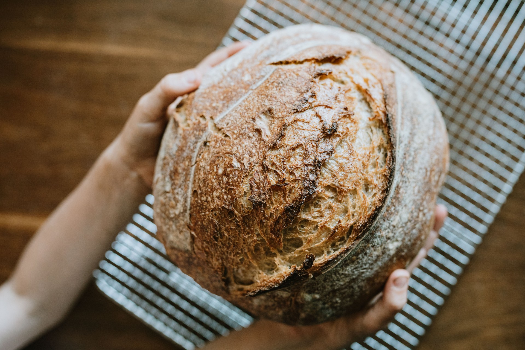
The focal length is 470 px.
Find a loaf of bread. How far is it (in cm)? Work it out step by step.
Position in the image: (301, 175)
Opposite edges: (202, 284), (401, 64)
Size in the image = √((401 - 202)² + (284 - 64)²) = 297 px
Actual size ≈ 24.0 cm
Depth = focal length · actual size / size in the image = 470 · 24.0 / 297 = 38.0 cm
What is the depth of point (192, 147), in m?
0.388
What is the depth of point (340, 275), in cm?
38.5
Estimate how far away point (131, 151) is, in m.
0.486
